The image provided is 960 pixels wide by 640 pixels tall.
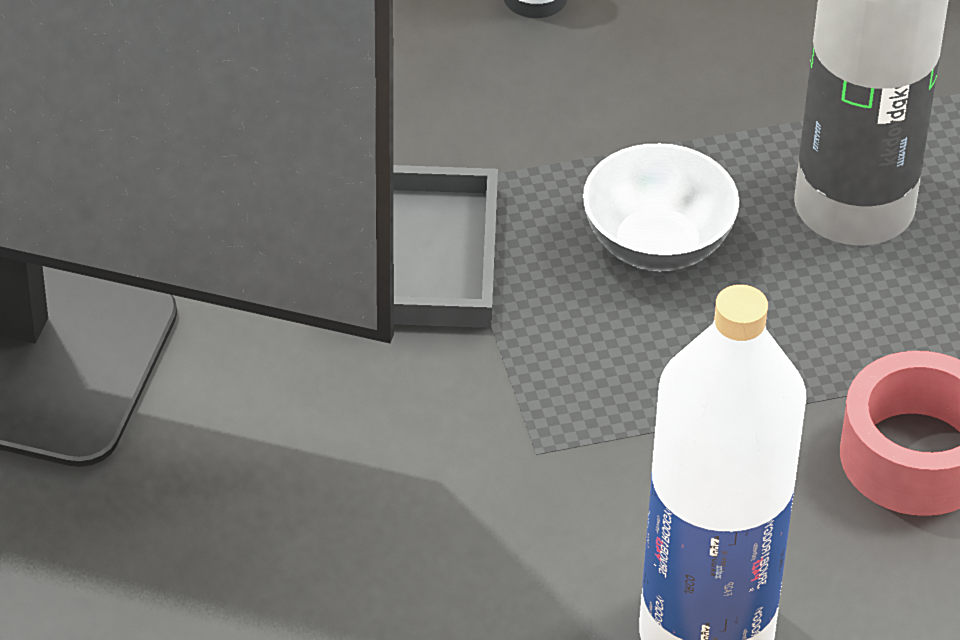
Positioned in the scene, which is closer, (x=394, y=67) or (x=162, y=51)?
(x=162, y=51)

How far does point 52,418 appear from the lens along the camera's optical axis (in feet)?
7.661

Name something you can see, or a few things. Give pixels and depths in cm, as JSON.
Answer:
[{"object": "bottle", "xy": [722, 480], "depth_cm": 205.7}, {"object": "bowl", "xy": [660, 205], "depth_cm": 248.5}]

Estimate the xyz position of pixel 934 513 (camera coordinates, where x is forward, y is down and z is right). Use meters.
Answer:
(2.303, 0.129, 0.304)

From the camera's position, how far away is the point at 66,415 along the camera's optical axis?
92.01 inches

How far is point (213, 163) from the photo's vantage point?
2.182 m

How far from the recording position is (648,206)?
2.485m

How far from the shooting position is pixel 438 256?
245.2 cm

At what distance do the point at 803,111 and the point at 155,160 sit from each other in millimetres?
581

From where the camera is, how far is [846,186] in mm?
2430

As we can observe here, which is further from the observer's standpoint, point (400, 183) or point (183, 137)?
point (400, 183)

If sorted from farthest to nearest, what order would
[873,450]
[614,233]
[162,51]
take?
[614,233]
[873,450]
[162,51]

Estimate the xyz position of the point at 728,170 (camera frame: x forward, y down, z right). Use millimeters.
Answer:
(2519, -109, 182)

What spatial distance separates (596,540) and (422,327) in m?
0.223

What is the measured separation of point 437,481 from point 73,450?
0.245 metres

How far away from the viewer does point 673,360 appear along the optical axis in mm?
2069

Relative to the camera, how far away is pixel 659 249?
2.459m

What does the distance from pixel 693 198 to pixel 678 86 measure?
133 millimetres
